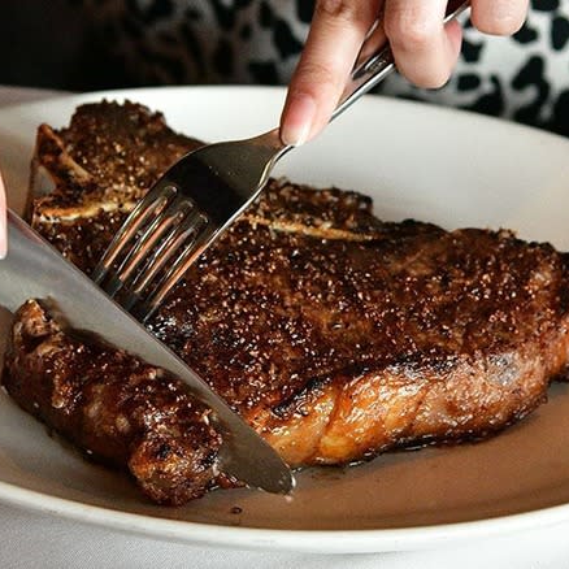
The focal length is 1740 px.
Depth reading at the knife? -> 55.3 centimeters
